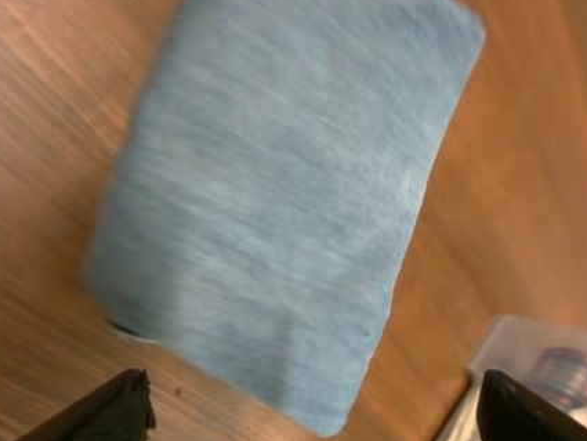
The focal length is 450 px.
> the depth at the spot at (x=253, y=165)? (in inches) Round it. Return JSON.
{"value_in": 8}
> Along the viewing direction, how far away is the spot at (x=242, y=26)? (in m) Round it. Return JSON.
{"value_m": 0.19}
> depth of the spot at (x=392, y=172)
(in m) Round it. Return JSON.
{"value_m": 0.25}
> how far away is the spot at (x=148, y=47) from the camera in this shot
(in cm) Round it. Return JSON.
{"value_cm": 22}
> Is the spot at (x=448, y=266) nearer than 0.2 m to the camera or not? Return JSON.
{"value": false}
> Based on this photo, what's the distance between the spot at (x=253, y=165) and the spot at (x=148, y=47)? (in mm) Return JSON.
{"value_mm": 78}
